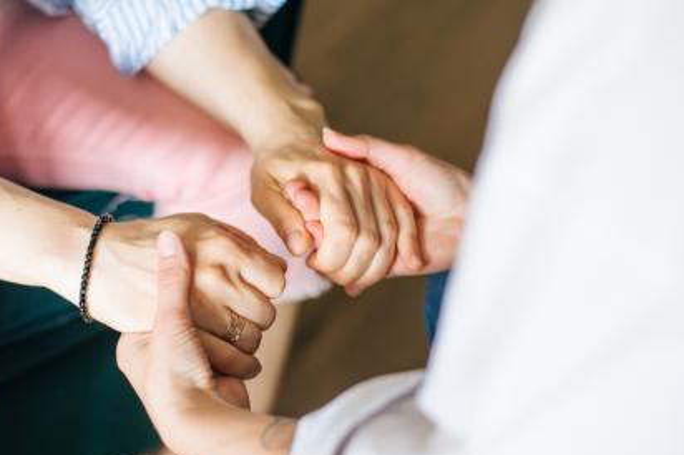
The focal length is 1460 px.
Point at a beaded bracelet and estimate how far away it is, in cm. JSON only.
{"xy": [88, 266], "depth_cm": 82.1}
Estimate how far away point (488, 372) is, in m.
0.59
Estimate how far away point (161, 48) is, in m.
0.97
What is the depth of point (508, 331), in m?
0.58
